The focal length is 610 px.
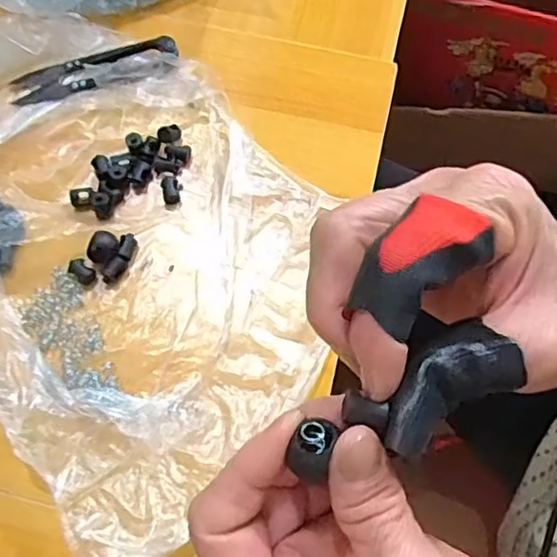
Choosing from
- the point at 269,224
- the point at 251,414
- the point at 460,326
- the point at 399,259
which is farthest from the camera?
the point at 269,224

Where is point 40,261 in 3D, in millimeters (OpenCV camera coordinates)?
(-127, -9, 327)

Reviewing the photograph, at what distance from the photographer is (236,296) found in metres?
0.326

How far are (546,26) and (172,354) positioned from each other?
0.519 m

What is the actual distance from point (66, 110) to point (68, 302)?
0.122 meters

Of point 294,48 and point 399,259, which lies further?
point 294,48

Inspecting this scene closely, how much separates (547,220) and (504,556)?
241 mm

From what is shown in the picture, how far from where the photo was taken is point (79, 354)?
31.3 cm

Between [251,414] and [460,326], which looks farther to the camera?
[251,414]

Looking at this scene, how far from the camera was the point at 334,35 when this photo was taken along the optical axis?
39.5cm

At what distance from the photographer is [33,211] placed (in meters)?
0.338

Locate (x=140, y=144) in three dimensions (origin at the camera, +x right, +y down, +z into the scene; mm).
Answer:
(-79, -77, 352)

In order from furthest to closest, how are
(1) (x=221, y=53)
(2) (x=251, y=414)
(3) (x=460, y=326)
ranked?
1. (1) (x=221, y=53)
2. (2) (x=251, y=414)
3. (3) (x=460, y=326)

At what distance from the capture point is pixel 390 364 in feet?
0.564

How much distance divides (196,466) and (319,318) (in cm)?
13.9

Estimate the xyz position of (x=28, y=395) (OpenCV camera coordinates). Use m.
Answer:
(-0.115, 0.054, 0.284)

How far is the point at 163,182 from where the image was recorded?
347 mm

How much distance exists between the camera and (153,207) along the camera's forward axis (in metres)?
0.346

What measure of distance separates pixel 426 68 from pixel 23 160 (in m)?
0.497

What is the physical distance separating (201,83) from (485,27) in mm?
389

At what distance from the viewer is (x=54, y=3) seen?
35.6cm

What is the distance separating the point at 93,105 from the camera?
0.366 m

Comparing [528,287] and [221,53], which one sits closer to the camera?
[528,287]
